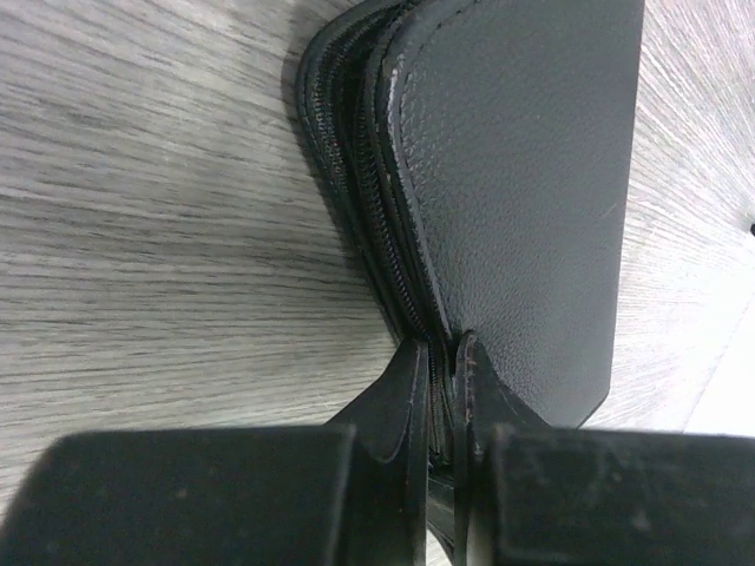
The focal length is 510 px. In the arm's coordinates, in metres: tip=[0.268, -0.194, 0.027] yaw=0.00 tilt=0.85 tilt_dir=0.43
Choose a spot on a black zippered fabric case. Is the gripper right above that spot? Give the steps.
Black zippered fabric case: at (466, 97)
Spot straight below the gripper: (398, 323)
Gap right in the picture: about 0.014 m
Gap up in the picture: about 0.068 m
Picture right, in the arm's axes = (cos(yaw), sin(yaw)) = (cos(0.00), sin(0.00)) = (1.000, 0.000)
Picture up, in the arm's axes = (-sin(yaw), cos(yaw)) = (0.000, 1.000)
Move = gap right * picture right + gap up * picture up = 0.014 * (1.000, 0.000) + 0.068 * (0.000, 1.000) = (0.014, 0.068) m
Target = tip + move = (0.268, -0.194) + (0.014, 0.068) = (0.282, -0.126) m
Distance to move = sqrt(0.014^2 + 0.068^2) = 0.069 m
Lined up (within 0.02 m)? 0.069 >= 0.02, so no
